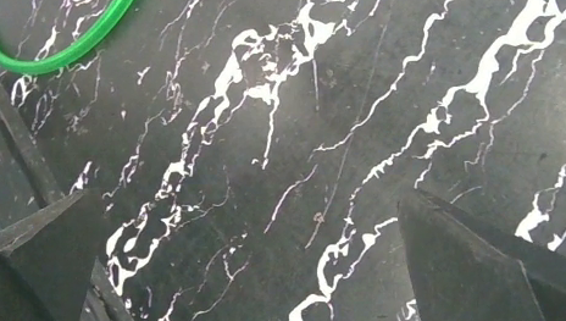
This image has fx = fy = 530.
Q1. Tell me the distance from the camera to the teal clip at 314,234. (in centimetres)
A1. This image doesn't seem to have a teal clip in it.

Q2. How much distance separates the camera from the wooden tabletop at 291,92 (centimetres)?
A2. I can't find the wooden tabletop in this picture.

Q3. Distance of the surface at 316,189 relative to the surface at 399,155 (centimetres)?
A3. 5.3 cm

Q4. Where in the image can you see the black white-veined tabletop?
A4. 422,16

